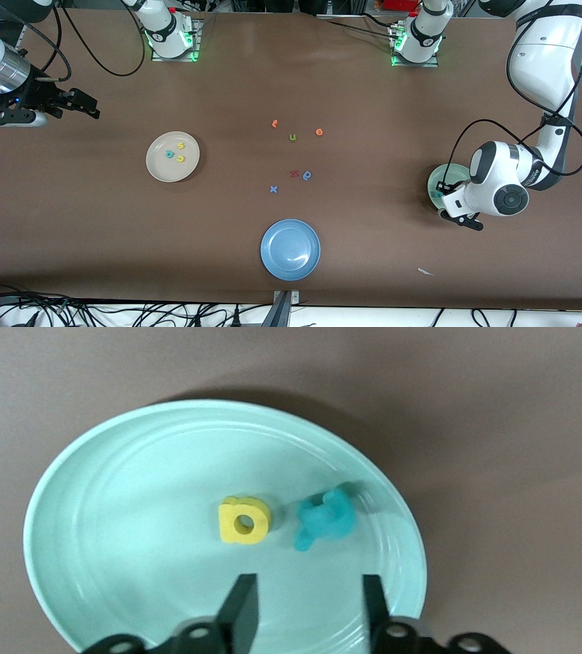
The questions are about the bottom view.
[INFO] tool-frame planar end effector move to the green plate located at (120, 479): 9.5 cm to the left / 4.0 cm up
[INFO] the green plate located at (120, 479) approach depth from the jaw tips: 4.1 cm
